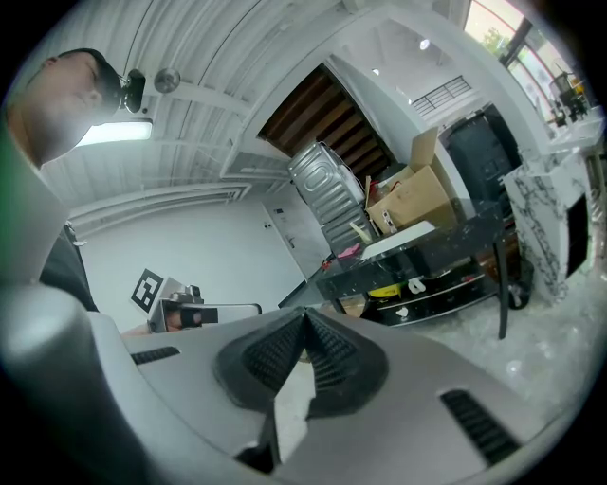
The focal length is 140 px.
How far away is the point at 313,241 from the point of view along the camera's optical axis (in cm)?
387.7

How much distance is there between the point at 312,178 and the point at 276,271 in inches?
71.82

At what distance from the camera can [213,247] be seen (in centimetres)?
197.1

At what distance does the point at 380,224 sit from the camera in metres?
1.015

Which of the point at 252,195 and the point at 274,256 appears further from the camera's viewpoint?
the point at 252,195

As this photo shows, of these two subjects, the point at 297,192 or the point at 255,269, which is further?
the point at 297,192

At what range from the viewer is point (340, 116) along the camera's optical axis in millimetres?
1604

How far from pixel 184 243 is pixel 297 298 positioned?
1.979m

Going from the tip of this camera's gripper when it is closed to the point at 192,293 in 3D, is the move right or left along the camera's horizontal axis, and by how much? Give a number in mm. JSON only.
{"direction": "left", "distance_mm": 173}

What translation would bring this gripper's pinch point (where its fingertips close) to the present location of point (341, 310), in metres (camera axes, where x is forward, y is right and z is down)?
(0.725, 0.239, 0.392)

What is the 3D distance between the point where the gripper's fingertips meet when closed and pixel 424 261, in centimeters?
65.1

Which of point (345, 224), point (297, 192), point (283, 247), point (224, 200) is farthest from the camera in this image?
point (297, 192)

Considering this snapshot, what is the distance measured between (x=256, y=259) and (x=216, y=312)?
2412mm

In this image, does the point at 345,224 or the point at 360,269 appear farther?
the point at 345,224

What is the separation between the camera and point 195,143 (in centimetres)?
134.0

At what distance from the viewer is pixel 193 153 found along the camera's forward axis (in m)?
1.471

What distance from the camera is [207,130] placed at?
4.251ft

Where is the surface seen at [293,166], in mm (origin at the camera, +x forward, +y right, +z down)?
(1487, -126, -812)

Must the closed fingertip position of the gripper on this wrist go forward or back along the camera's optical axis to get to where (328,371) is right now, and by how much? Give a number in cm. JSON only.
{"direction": "back", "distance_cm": 3.6}

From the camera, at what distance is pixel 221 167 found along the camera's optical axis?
6.667 feet

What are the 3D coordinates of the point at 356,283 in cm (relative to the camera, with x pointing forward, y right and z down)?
(71.2, 26.9, 23.4)

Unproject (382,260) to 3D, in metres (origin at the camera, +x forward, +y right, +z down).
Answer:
(0.608, 0.357, 0.099)

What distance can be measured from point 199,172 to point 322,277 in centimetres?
240.2

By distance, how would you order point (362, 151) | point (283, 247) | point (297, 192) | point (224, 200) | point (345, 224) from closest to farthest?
1. point (345, 224)
2. point (362, 151)
3. point (224, 200)
4. point (283, 247)
5. point (297, 192)

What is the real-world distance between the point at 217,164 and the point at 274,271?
82.14 inches

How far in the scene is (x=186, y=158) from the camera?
4.786 ft

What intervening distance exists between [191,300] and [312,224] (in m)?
3.830
